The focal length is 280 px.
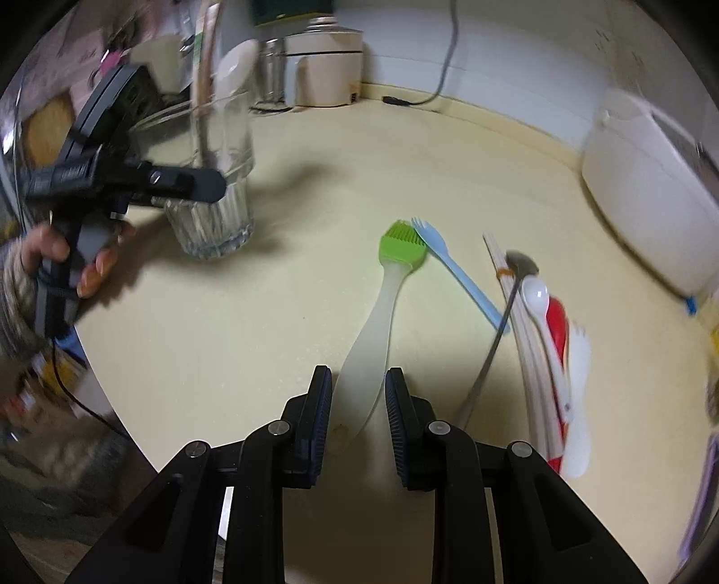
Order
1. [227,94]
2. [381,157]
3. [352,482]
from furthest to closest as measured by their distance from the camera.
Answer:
[381,157], [227,94], [352,482]

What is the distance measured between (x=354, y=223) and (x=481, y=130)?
44.7cm

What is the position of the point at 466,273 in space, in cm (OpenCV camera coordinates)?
(7.9, -2.3, 18.3)

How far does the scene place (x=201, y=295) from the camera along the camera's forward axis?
0.16 m

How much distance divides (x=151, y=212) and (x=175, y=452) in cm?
25.9

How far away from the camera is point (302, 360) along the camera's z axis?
14.0cm

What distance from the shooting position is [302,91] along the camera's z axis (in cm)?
43.8

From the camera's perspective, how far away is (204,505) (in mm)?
49

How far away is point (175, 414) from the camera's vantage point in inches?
4.49

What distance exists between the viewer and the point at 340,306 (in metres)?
0.16

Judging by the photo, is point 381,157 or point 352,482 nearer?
point 352,482

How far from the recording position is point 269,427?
78 mm

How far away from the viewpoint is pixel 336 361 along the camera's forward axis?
140mm

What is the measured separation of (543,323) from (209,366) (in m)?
0.20

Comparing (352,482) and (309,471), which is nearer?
(309,471)

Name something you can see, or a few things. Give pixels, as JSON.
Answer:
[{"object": "white spoon", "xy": [234, 68]}]

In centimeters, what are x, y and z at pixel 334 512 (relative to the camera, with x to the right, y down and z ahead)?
(-0.9, 8.7, 9.3)

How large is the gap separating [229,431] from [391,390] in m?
0.08
